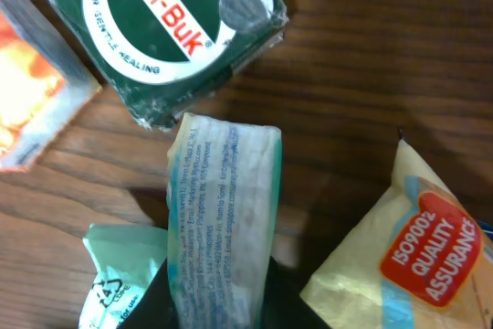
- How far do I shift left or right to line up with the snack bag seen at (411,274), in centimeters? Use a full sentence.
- The sideways correction needed to align the end effector with the snack bag seen at (411,274) is 5.8 cm to the right.
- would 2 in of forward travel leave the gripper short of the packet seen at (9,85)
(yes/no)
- No.
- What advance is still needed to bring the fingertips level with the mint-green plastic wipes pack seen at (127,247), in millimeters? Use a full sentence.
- Ignoring sideways offset, the mint-green plastic wipes pack seen at (127,247) is ahead of the fingertips along the gripper's pointing direction by 13 mm.
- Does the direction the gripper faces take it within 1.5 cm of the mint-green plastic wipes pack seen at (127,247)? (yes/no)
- No.
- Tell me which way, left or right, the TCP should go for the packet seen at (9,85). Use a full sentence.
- From the hand's current position, the packet seen at (9,85) is to the left.
